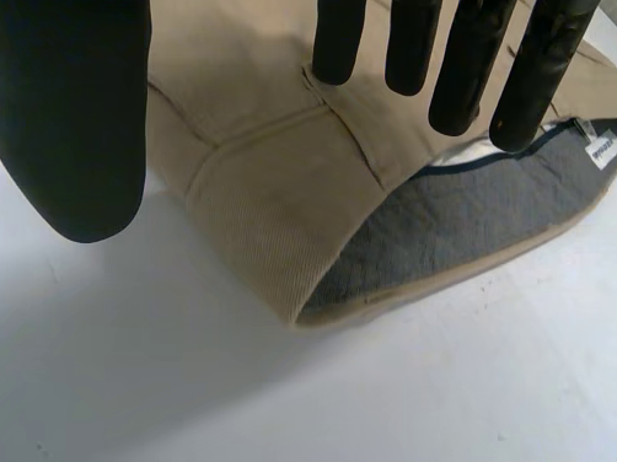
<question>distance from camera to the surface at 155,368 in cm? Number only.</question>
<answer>11.4</answer>
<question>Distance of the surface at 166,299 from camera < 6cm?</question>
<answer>nope</answer>
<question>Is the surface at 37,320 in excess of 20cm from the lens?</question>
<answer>nope</answer>
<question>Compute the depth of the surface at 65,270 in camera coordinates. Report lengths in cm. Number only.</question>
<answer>11.6</answer>
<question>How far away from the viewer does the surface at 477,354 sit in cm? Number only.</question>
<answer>16.5</answer>
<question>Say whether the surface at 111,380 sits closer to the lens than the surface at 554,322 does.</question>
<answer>yep</answer>
